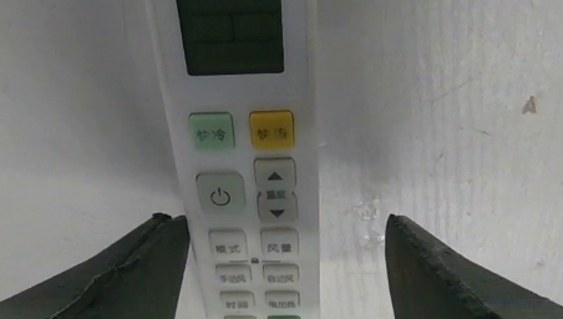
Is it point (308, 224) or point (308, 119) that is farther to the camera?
point (308, 224)

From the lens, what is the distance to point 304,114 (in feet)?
0.395

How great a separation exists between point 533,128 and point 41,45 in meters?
0.129

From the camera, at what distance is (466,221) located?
6.32 inches

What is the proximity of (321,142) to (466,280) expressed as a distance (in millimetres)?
62

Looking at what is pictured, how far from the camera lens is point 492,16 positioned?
4.94 inches

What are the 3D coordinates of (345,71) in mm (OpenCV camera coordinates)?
(16, -22, 136)

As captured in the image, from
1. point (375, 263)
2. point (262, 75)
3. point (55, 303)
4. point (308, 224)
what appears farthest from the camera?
point (375, 263)

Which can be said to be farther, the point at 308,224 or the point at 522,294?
the point at 308,224

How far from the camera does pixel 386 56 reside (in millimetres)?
133

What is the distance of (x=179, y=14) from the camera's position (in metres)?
0.108

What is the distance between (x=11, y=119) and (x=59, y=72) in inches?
0.86

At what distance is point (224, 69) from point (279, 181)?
0.110 ft

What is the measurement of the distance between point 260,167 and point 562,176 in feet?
0.281

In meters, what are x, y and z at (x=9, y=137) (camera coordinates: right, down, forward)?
(-0.076, -0.006, 0.152)

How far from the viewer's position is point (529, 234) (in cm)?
16.2

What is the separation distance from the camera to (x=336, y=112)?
5.60 inches

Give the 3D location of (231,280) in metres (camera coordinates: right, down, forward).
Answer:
(-0.014, 0.035, 0.156)

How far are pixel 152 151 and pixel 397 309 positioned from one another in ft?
0.259

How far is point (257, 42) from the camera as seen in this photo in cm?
11.1

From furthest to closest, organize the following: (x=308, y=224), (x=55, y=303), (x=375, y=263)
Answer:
(x=375, y=263) > (x=308, y=224) > (x=55, y=303)

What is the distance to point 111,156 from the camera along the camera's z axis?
0.154 metres
